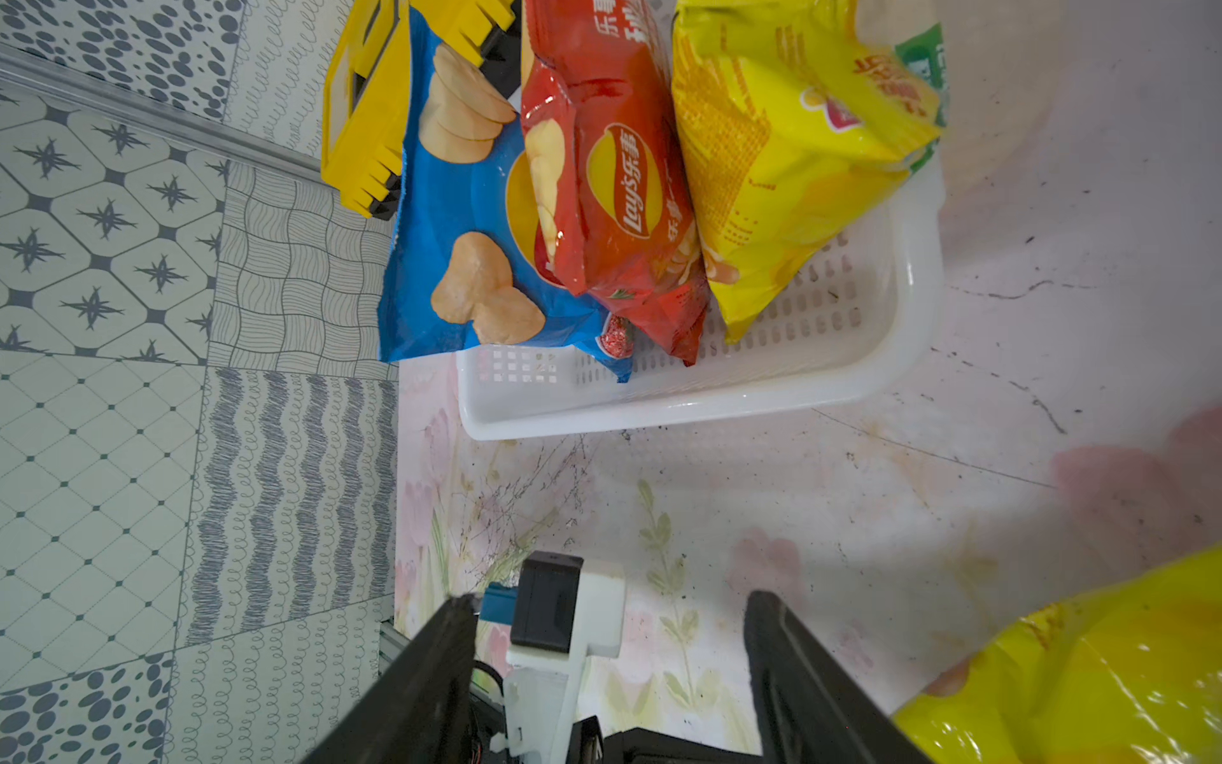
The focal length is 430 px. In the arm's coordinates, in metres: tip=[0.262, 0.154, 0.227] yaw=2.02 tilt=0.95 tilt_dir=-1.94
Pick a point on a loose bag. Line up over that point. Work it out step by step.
Loose bag: at (1091, 675)
Spot straight below the gripper: (863, 517)
Gap right in the picture ≈ 0.079 m
Gap up in the picture ≈ -0.034 m
Picture right, in the arm's axes = (cos(yaw), sin(yaw)) = (cos(2.02), sin(2.02)) = (-0.434, 0.901)
Picture up, in the arm's axes = (-sin(yaw), cos(yaw)) = (-0.901, -0.434)
Move = gap right × picture right + gap up × picture up = 0.079 × (-0.434, 0.901) + (-0.034) × (-0.901, -0.434) = (-0.004, 0.086) m
Goal = tip + move = (0.262, 0.154) + (-0.004, 0.086) = (0.258, 0.240) m
Distance to move = √((-0.004)² + 0.086²) = 0.086 m
Already lined up (within 0.02 m)? 0.086 ≥ 0.02, so no
